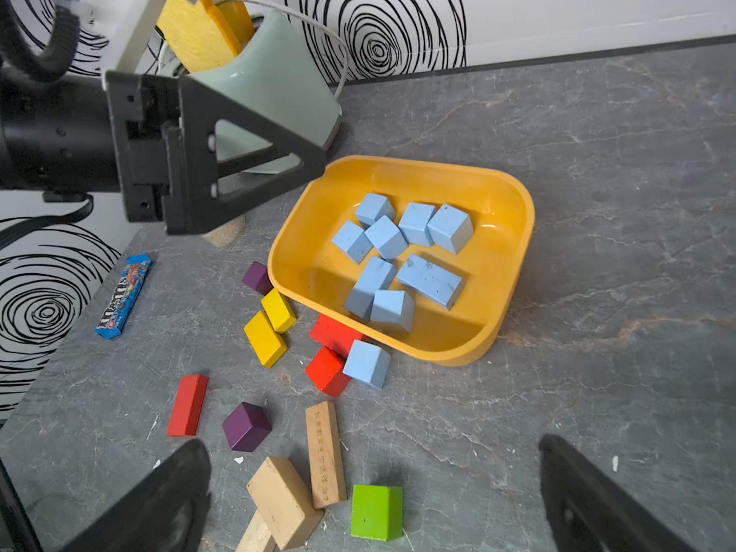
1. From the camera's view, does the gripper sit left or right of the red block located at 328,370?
right
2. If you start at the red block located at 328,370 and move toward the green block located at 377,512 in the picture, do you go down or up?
down
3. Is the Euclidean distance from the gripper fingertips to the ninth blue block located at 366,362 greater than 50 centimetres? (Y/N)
N
